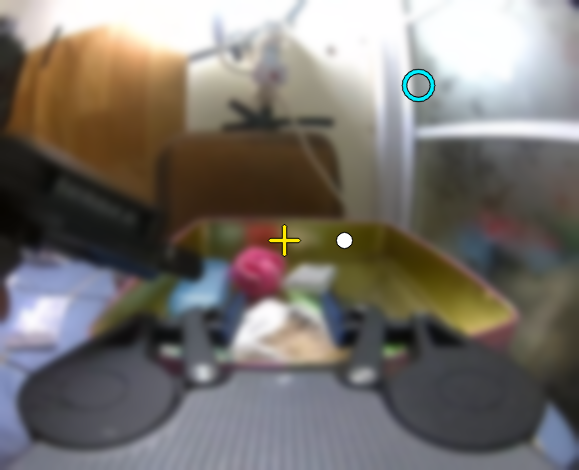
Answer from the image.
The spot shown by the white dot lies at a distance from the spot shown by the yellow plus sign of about 9 centimeters.
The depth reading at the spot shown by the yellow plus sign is 42 centimeters.
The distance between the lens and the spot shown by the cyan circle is 45 centimeters.
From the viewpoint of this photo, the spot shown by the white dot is 42 centimeters away.
